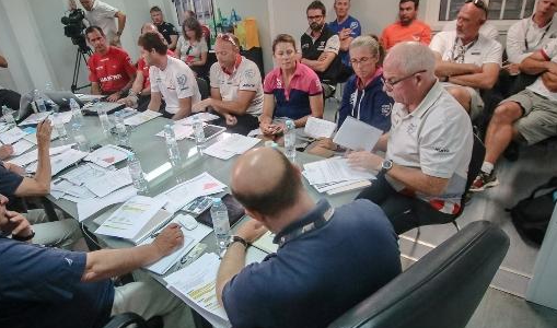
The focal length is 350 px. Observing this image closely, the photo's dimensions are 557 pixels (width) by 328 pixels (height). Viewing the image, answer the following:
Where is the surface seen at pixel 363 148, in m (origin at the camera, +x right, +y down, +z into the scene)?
(0.46, -0.08, 1.96)

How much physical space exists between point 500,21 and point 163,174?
13.7 ft

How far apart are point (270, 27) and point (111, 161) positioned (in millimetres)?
4434

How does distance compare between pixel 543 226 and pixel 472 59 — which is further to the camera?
pixel 472 59

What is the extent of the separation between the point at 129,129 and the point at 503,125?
294cm

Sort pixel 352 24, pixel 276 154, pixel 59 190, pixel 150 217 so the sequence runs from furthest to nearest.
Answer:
1. pixel 352 24
2. pixel 59 190
3. pixel 150 217
4. pixel 276 154

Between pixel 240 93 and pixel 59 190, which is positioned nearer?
pixel 59 190

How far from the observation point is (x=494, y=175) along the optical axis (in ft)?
9.73

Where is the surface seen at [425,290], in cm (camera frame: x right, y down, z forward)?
(26, 22, 64)

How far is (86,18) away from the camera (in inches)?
214

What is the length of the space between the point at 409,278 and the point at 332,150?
1.70m

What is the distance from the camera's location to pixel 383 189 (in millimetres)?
1889

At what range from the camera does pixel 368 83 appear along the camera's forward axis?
7.33 ft

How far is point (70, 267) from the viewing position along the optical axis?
1.11 meters

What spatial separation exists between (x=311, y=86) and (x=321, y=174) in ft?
3.77

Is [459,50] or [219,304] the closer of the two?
[219,304]

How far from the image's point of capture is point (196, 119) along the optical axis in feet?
8.64

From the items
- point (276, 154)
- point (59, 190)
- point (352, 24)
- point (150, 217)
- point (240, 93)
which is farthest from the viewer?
point (352, 24)

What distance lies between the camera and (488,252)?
758 millimetres

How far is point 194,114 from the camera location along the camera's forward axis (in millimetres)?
3111

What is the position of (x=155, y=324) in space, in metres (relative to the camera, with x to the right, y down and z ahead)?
(-0.52, 0.68, 1.44)

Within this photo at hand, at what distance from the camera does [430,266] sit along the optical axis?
68cm

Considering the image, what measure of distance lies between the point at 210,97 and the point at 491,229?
2843mm
